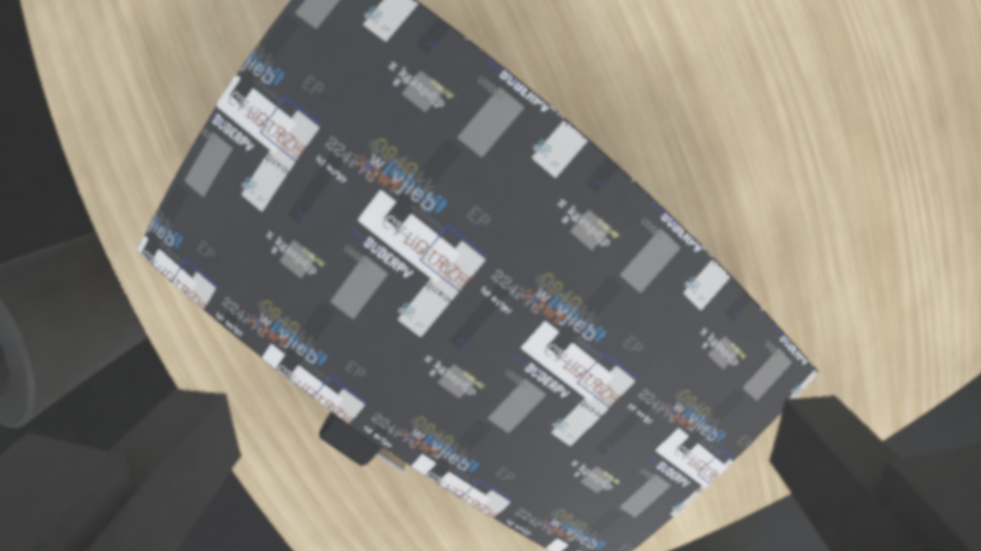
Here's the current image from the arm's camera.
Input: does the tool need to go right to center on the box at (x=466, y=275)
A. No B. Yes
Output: A
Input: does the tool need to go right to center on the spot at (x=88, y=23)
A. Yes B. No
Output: B
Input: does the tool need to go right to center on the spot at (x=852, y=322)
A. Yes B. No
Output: A
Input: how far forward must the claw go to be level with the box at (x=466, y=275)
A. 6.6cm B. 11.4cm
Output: A
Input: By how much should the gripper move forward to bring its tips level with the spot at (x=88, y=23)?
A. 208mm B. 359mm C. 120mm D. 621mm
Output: C
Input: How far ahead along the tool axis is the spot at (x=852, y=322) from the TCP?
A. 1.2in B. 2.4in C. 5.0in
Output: C
